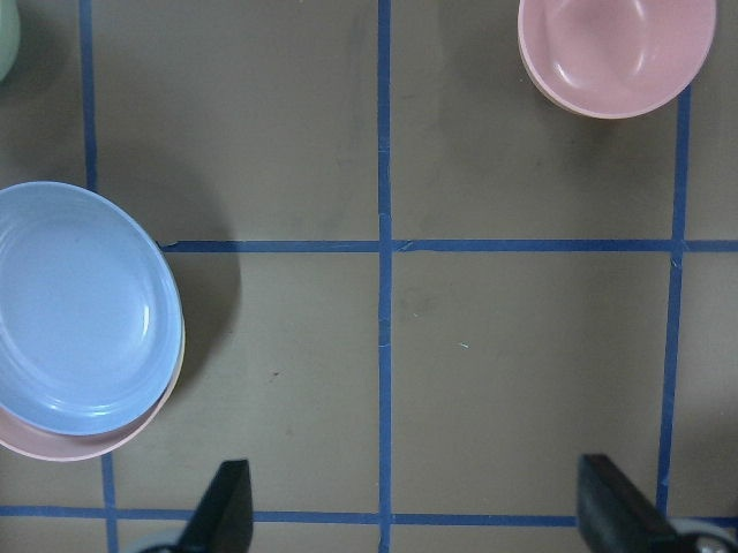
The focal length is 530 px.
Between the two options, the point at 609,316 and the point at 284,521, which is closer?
the point at 609,316

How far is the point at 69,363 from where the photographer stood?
44.7cm

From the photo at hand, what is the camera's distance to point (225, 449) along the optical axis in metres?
0.470

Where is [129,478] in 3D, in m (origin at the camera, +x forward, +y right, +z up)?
(0.476, -0.221, -0.185)

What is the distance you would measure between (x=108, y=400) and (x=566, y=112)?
1.457 ft

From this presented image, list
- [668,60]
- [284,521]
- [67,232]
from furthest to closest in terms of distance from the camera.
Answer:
1. [284,521]
2. [67,232]
3. [668,60]

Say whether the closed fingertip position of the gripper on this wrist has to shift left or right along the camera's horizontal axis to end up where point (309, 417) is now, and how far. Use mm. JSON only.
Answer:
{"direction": "left", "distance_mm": 69}

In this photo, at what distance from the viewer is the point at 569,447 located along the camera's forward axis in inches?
17.98

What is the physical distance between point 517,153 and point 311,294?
206mm

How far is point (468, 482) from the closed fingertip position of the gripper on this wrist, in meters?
0.335

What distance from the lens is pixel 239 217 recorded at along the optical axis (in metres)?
0.449

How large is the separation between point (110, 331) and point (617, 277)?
1.390ft

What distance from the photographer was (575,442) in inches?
17.96

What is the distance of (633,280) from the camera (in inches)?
17.34

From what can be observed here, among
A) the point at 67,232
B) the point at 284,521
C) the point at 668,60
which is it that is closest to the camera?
the point at 668,60

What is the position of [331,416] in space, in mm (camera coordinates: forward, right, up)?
(462, -39, -125)

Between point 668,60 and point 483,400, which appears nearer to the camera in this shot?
point 668,60

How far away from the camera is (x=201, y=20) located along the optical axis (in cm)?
43.4

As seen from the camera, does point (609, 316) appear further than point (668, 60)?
Yes

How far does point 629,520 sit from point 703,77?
1.397 ft

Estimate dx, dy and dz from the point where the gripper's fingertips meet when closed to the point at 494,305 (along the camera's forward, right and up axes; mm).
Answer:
(286, 88, 32)

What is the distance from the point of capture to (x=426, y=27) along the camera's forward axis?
42.8 cm

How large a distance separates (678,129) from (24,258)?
542 mm

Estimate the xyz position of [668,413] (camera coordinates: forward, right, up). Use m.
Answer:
(0.452, 0.248, -0.119)

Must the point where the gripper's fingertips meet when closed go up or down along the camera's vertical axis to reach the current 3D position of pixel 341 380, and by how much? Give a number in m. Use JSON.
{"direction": "down", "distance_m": 0.033}

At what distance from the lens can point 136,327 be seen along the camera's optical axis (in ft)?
1.466

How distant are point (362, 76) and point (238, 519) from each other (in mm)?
375
